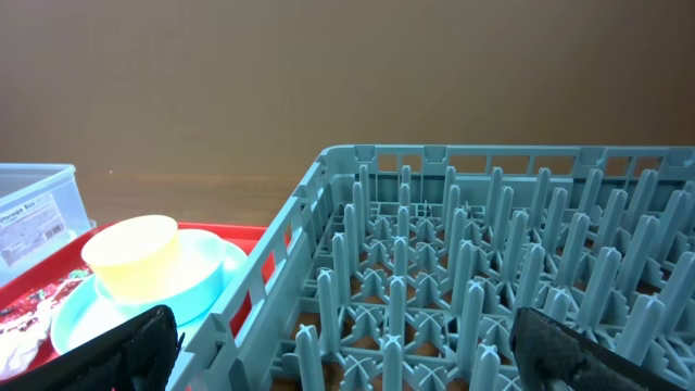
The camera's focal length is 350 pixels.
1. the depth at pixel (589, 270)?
Pixel (589, 270) has a depth from the camera of 0.351 meters.
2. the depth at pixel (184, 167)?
Pixel (184, 167) has a depth from the camera of 0.693 meters.
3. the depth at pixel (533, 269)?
Pixel (533, 269) has a depth from the camera of 0.303 meters.
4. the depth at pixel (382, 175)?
Pixel (382, 175) has a depth from the camera of 0.483 meters.
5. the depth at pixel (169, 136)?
Pixel (169, 136) has a depth from the camera of 0.668 meters.
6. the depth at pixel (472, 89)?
Pixel (472, 89) has a depth from the camera of 0.535 meters.
